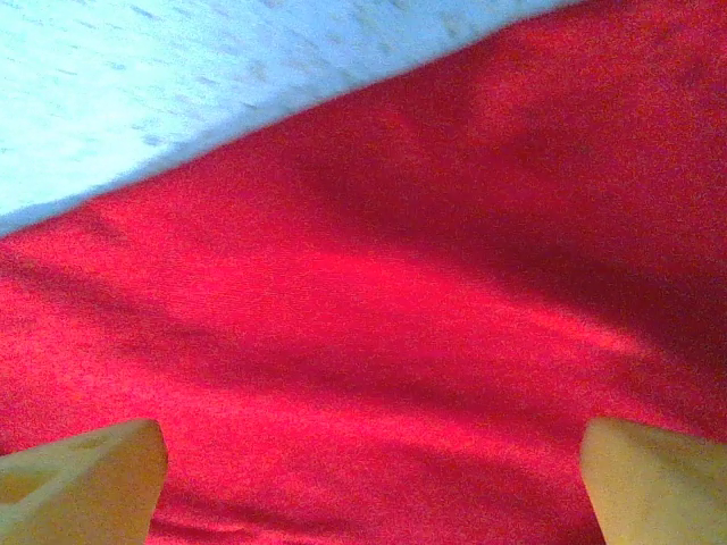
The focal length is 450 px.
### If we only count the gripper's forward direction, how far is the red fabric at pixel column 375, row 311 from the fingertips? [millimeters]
39 mm

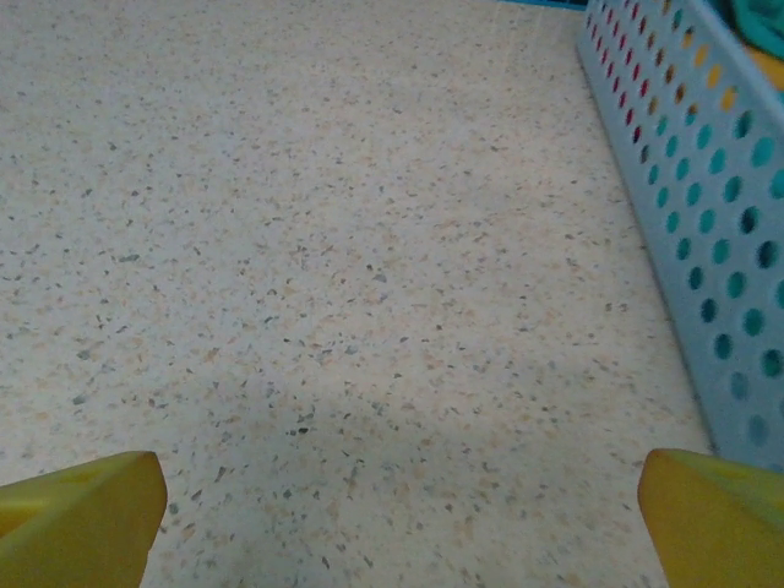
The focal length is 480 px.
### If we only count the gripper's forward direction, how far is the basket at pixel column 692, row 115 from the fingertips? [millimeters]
136 mm

